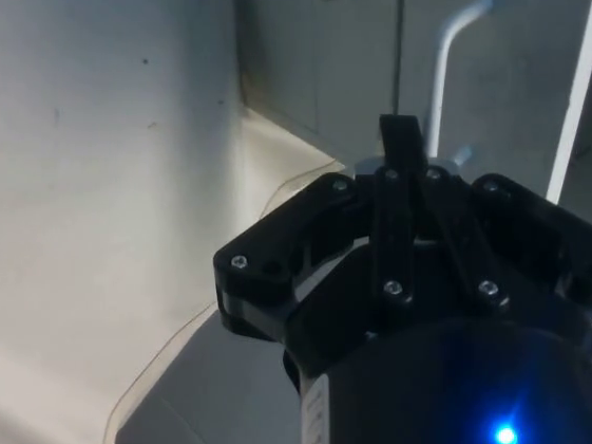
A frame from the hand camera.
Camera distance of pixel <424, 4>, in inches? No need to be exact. 13 in
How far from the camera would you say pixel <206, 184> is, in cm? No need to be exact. 56 cm
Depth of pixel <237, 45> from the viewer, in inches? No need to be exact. 20 in
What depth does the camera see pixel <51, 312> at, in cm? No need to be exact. 53 cm
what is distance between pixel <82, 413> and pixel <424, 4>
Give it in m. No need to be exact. 0.47 m
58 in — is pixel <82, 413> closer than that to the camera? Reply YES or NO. YES
